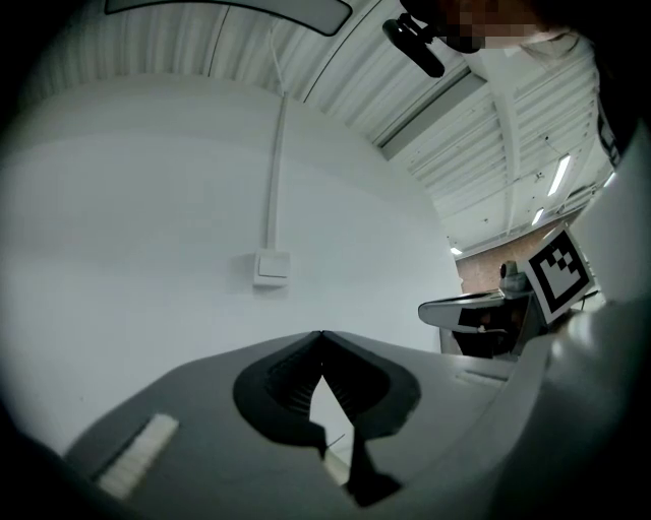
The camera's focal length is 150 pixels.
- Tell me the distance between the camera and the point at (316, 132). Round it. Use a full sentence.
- The point at (316, 132) lies at roughly 74 centimetres from the camera.
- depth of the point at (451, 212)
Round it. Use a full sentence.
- The depth at the point at (451, 212) is 253 centimetres.
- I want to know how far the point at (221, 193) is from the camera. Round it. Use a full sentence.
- The camera is separated from the point at (221, 193) by 36 centimetres.
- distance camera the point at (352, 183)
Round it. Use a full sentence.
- The point at (352, 183) lies at roughly 73 centimetres from the camera.
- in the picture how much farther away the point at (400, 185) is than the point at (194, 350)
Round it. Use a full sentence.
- Depth-wise, the point at (400, 185) exceeds the point at (194, 350) by 93 centimetres.
